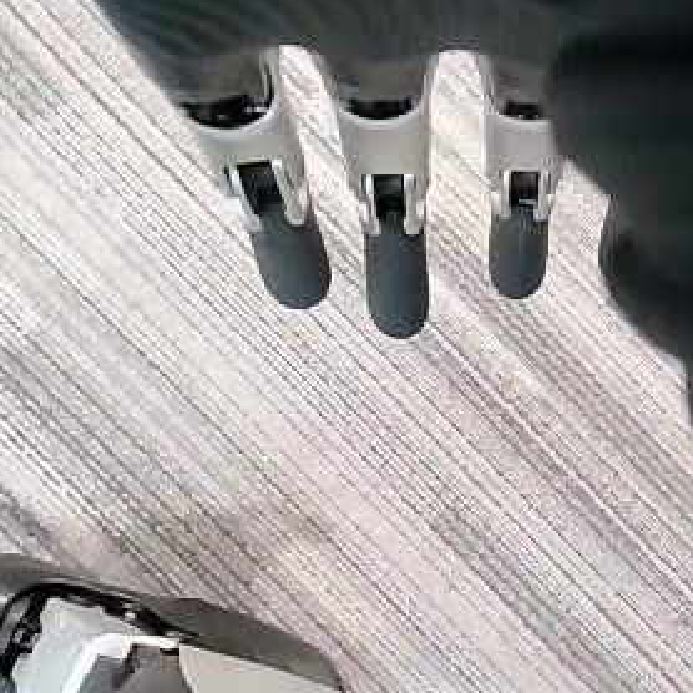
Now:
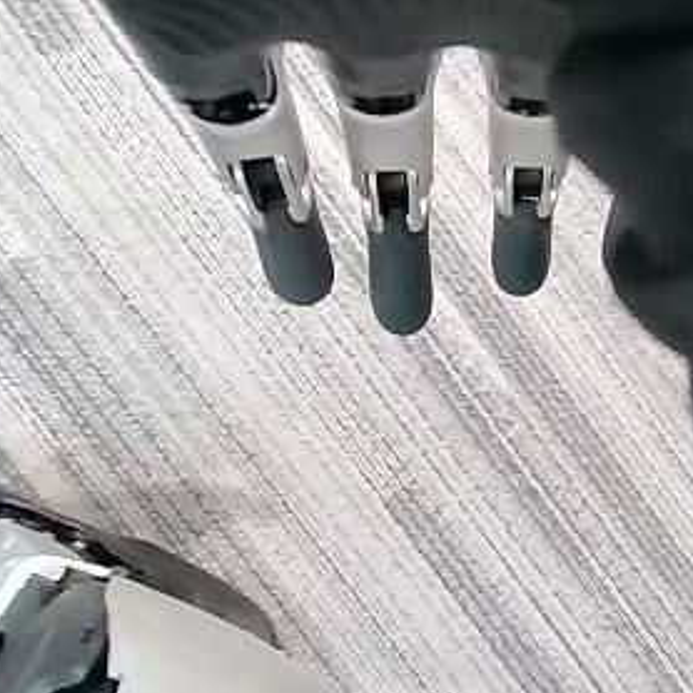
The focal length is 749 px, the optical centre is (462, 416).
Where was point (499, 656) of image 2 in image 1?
[568, 666]
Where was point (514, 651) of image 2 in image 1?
[583, 659]
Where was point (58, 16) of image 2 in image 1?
[38, 81]
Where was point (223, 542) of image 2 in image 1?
[273, 588]
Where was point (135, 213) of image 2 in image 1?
[141, 268]
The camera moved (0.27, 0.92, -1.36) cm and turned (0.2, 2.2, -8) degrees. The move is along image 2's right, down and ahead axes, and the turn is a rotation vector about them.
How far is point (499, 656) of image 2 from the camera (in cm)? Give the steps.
In image 1: (568, 666)
Lens distortion: small
Without the rotation = (568, 666) rotated by (-0.2, -2.2, 8) degrees = (503, 678)
Parallax in y = 678 - 656 = 22 px
Pixels from centre = 678 - 416 = 262 px
Depth = (focal length * move down - pixels from centre * move ahead) / parallax = (749 * 0.92 - 262 * (-1.36)) / 22 = (689.08 - (-356.32)) / 22 = 1045.4 / 22 = 47.5 cm
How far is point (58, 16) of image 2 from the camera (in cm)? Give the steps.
In image 1: (38, 81)
Lens distortion: small
Without the rotation = (38, 81) rotated by (-0.2, -2.2, 8) degrees = (52, 18)
Parallax in x = 52 - 58 = -6 px, too small to triangulate
Depth by eye: about 45.9 cm
